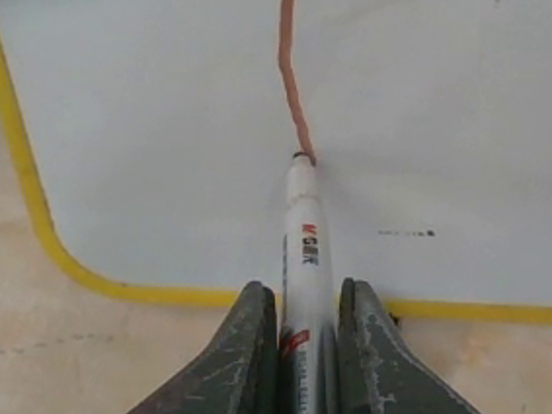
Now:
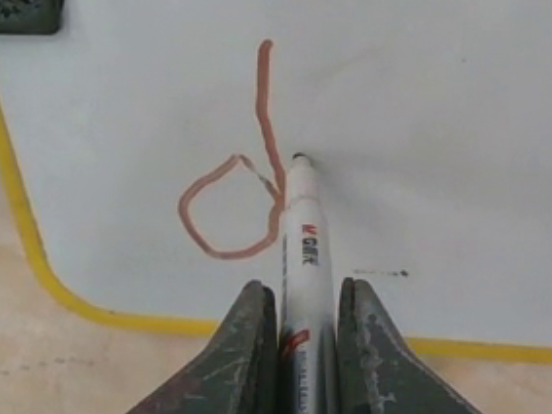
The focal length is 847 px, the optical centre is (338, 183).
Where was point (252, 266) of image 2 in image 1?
[282, 230]
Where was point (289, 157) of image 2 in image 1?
[326, 110]
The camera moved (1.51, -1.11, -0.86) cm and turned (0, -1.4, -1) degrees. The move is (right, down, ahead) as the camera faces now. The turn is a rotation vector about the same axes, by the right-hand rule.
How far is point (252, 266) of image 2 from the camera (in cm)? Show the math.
Same point in image 1: (282, 230)
Lens distortion: small
Corrected for the turn = (282, 230) rotated by (0, 1.4, 1) degrees = (302, 229)
Disparity in x = 302 - 252 = 50 px
Pixels from centre = 302 - 338 = -36 px
Depth = (focal length × move right - pixels from centre × move ahead) / disparity = (847 × 1.51 - (-36) × (-0.86)) / 50 = (1278.97 - 30.96) / 50 = 1248.01 / 50 = 25.0 cm
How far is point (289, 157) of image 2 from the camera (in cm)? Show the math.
Same point in image 1: (326, 110)
Lens distortion: small
Corrected for the turn = (326, 110) rotated by (0, 1.4, 1) degrees = (348, 110)
Disparity in x = 348 - 289 = 59 px
Pixels from centre = 348 - 338 = 10 px
Depth = (focal length × move right - pixels from centre × move ahead) / disparity = (847 × 1.51 - 10 × (-0.86)) / 59 = (1278.97 - (-8.6)) / 59 = 1287.57 / 59 = 21.8 cm
